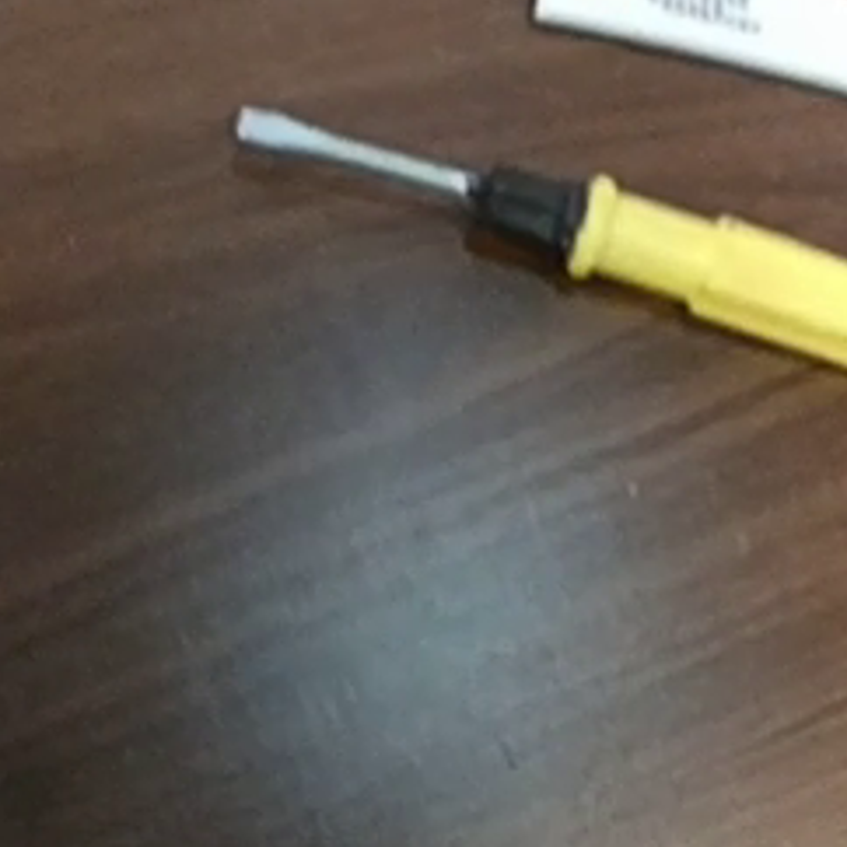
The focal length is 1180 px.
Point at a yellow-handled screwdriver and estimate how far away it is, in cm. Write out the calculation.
Pixel: (803, 299)
Edge pixels: (586, 274), (615, 188)
Size in the image = √((615 − 586)² + (274 − 188)²) = 91 px
Physical size ≈ 1.8 cm
Distance from the camera = focal length × physical size / size in the image = 1180 × 1.8 / 91 = 23.3 cm
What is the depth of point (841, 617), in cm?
22.4
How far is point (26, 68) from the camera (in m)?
0.210
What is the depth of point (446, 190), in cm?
21.6
